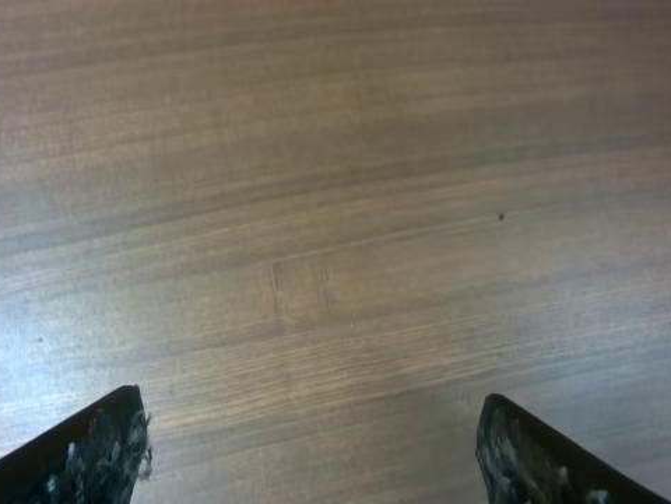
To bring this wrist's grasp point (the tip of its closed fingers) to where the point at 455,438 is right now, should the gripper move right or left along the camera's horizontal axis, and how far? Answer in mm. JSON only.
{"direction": "right", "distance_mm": 85}

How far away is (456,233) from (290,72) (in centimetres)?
18.4

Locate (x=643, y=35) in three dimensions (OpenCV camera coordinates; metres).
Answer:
(0.288, -0.202, 0.431)

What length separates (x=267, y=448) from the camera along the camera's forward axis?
28.7 cm

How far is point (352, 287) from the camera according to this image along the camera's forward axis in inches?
12.77

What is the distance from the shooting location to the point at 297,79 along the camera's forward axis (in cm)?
36.5

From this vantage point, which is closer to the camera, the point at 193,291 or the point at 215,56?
the point at 193,291

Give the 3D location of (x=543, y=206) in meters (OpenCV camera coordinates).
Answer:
(0.164, -0.036, 0.365)

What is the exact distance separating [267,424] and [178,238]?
5.53 inches

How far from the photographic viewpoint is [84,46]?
0.346 metres

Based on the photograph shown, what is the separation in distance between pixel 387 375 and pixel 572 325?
146 mm

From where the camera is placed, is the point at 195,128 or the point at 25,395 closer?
the point at 25,395

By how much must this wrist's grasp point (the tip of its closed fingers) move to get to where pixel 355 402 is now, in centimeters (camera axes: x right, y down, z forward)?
(1.8, 6.6, 20.8)

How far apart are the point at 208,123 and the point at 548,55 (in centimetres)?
30.4

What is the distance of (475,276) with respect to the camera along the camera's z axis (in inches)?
13.39

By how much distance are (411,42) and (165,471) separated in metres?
0.377

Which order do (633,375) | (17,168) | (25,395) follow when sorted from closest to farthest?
(25,395)
(17,168)
(633,375)

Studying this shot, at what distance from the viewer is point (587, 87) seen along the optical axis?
0.405 m

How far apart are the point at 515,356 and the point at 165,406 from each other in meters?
0.242

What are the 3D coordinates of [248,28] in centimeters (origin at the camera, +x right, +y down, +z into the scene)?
(-7.3, -18.5, 37.2)

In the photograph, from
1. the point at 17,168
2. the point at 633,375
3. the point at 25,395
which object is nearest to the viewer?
the point at 25,395

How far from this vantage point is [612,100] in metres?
0.405

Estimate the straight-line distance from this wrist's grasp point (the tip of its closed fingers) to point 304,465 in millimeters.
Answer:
219

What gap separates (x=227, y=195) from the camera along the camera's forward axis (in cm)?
33.0

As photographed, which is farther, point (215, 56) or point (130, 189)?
point (215, 56)

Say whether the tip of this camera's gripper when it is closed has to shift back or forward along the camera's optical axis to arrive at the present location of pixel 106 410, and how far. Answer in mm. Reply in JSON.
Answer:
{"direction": "back", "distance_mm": 17}

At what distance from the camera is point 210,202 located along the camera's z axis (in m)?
0.327
